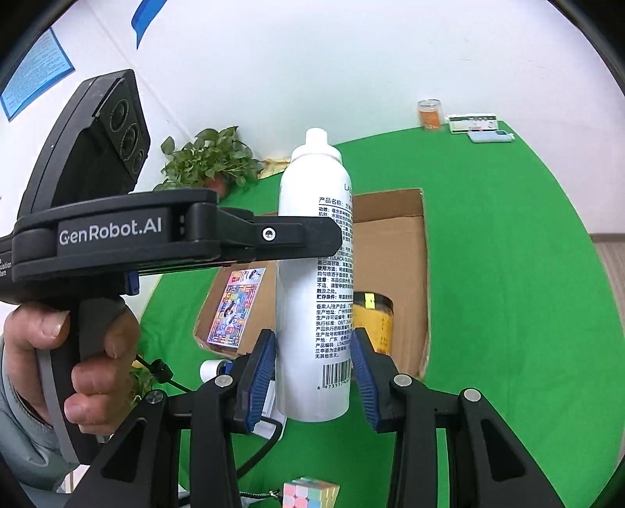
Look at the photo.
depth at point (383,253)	0.450 m
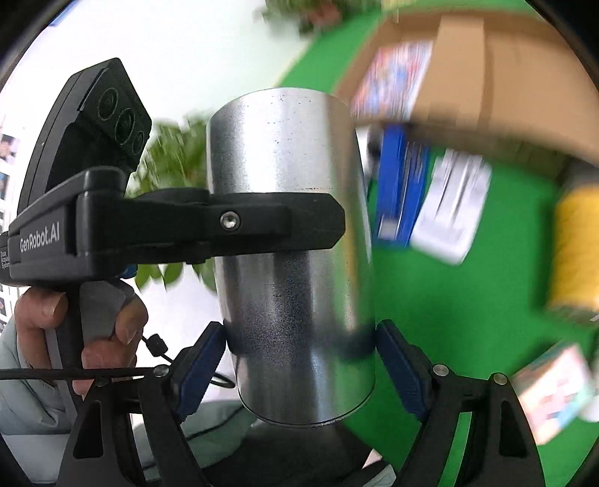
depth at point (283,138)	0.086 m
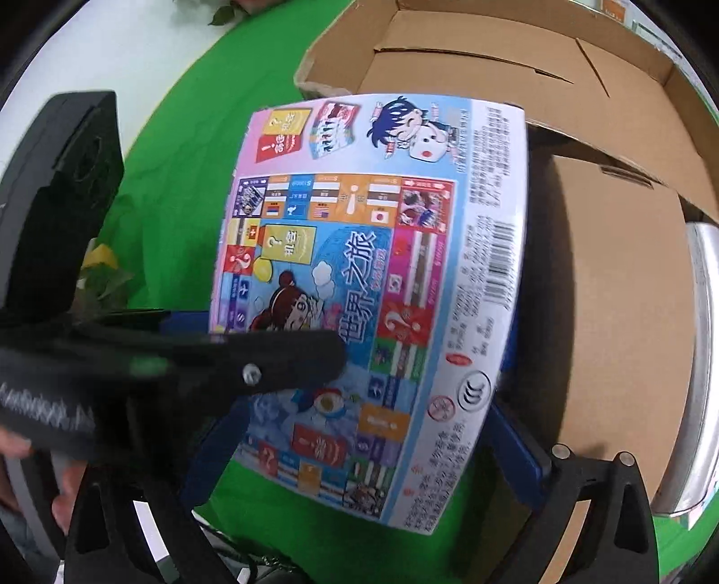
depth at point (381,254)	0.083 m
